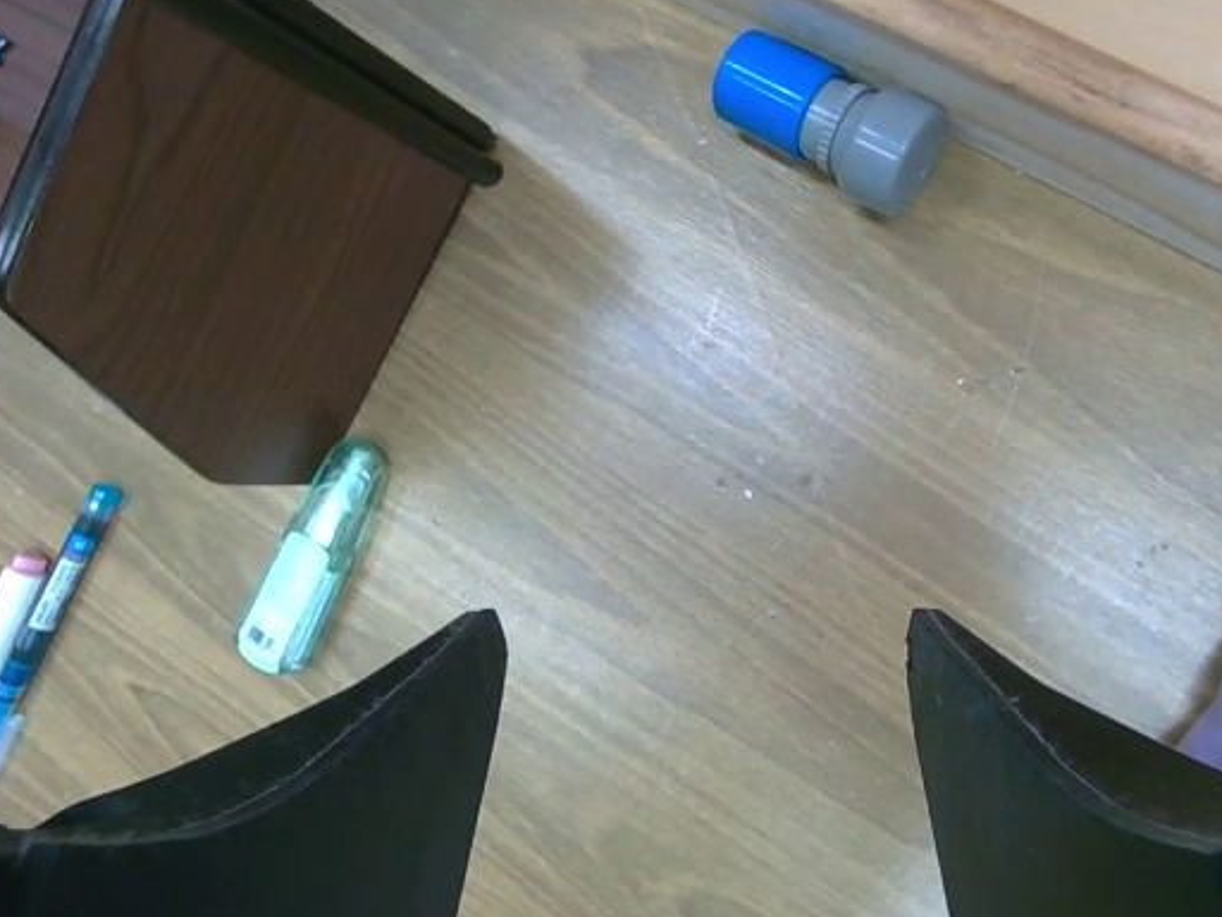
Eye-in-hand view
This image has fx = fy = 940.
Q1. please estimate depth for the green highlighter located at (294,600)
A1. 0.316 m, roughly.

Q2. Width across the green highlighter located at (294,600), please.
A2. 0.025 m, roughly.

Q3. what length is the green highlighter located at (294,600)
A3. Around 0.086 m, longest side.

